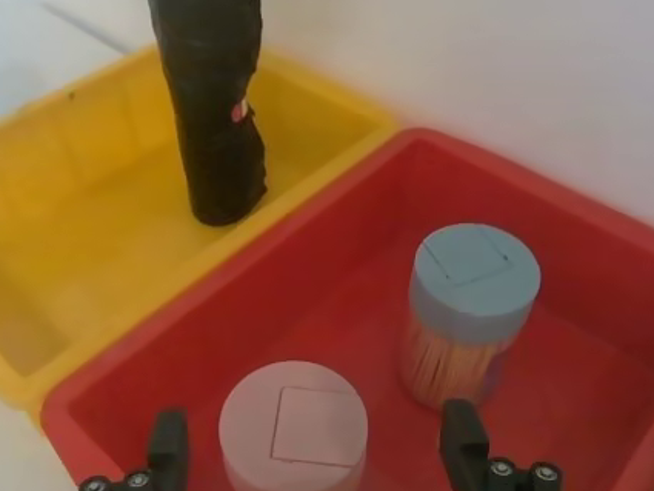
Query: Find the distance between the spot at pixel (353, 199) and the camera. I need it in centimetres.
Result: It's about 30.7 centimetres away.
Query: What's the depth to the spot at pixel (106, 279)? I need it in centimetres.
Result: About 34.7 centimetres.
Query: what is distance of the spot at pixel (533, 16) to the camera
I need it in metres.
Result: Estimated at 0.277 metres.
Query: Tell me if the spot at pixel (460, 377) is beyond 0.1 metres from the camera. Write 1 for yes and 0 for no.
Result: 1
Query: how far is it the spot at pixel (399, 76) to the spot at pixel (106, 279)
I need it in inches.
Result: 8.0 inches or so.
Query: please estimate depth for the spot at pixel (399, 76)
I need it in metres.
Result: The depth is 0.349 metres.
